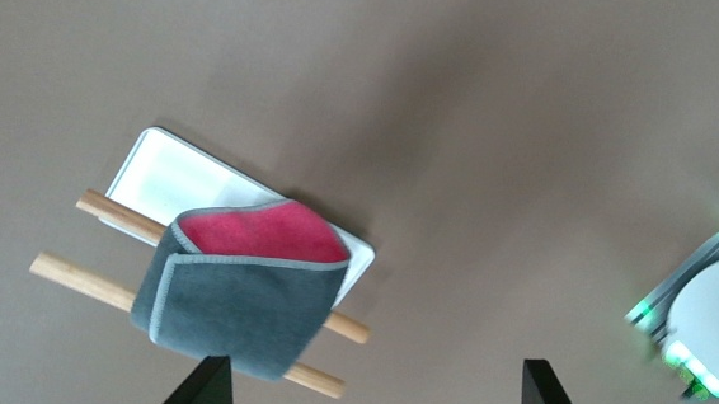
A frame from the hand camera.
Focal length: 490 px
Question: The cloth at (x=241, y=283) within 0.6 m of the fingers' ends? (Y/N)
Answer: Y

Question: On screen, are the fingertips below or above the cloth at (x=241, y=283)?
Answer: below

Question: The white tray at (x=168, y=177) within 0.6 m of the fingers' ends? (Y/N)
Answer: Y

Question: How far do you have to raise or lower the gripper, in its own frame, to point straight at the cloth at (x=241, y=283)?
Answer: 0.031 m down

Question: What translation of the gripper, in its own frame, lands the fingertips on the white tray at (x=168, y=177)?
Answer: 0.209 m to the left, 0.042 m up and 0.283 m forward

